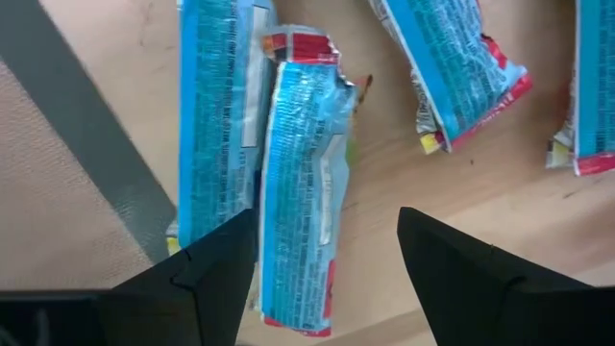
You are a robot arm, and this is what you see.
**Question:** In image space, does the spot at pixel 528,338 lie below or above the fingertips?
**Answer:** Below

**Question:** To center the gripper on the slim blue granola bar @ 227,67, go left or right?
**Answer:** Left

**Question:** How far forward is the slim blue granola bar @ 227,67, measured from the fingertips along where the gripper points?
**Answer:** 9 millimetres

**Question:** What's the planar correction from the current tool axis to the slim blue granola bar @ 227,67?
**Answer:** Left by 36 millimetres, up by 51 millimetres

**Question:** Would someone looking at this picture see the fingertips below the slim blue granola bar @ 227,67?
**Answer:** Yes

